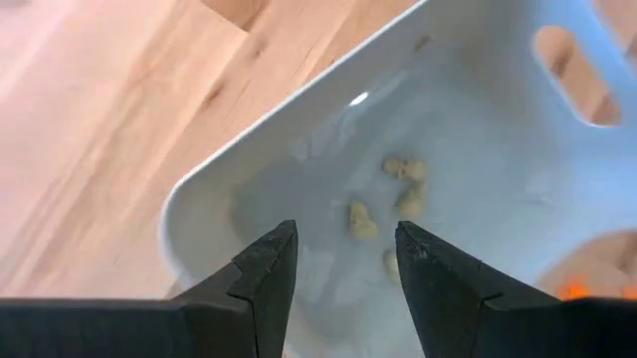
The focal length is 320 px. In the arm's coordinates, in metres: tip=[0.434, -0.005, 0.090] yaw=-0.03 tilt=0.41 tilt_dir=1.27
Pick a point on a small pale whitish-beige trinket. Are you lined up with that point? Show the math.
Small pale whitish-beige trinket: pixel (363, 228)
Going straight down, the gripper lands at: (320, 219)
Gap right in the picture ~ 0.027 m
Gap up in the picture ~ -0.006 m
Picture right, in the arm's axes = (cos(yaw), sin(yaw)) = (cos(-0.03), sin(-0.03)) = (1.000, -0.030)
Picture up, in the arm's axes = (-sin(yaw), cos(yaw)) = (0.030, 1.000)
Move = gap right * picture right + gap up * picture up = 0.027 * (1.000, -0.030) + (-0.006) * (0.030, 1.000) = (0.027, -0.007) m
New position = tip + move = (0.434, -0.005) + (0.027, -0.007) = (0.461, -0.012) m
Distance to move = sqrt(0.027**2 + (-0.007)**2) = 0.028 m
Lined up (within 0.02 m)? 0.028 >= 0.02, so no
